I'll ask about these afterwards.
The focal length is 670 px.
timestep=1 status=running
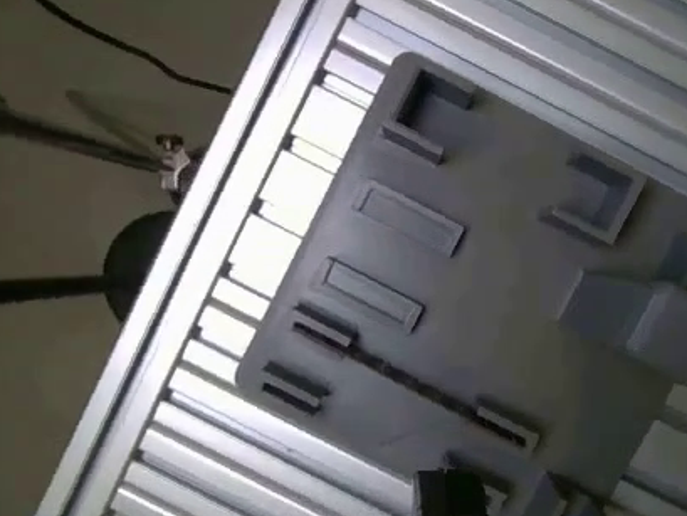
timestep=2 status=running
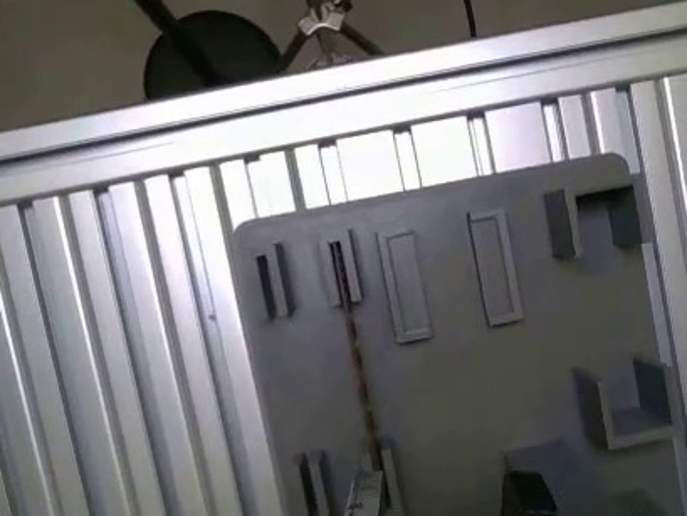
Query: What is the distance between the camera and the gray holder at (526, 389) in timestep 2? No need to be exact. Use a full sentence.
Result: The gray holder at (526, 389) in timestep 2 has a depth from the camera of 34 cm.
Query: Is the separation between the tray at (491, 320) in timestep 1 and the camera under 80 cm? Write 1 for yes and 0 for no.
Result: 1
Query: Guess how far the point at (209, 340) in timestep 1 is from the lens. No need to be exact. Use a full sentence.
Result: The range from the camera to the point at (209, 340) in timestep 1 is 38 cm.
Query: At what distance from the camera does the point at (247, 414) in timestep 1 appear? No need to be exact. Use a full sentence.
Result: Seen from the camera, the point at (247, 414) in timestep 1 lies at a depth of 38 cm.
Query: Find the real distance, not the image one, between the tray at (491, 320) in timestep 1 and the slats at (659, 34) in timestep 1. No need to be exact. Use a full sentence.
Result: The tray at (491, 320) in timestep 1 and the slats at (659, 34) in timestep 1 sit about 18 cm from each other.
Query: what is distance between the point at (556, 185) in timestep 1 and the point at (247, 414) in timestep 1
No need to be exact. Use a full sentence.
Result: The actual distance between the point at (556, 185) in timestep 1 and the point at (247, 414) in timestep 1 is close to 21 cm.
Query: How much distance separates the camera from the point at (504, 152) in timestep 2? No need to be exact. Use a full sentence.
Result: Seen from the camera, the point at (504, 152) in timestep 2 lies at a depth of 34 cm.
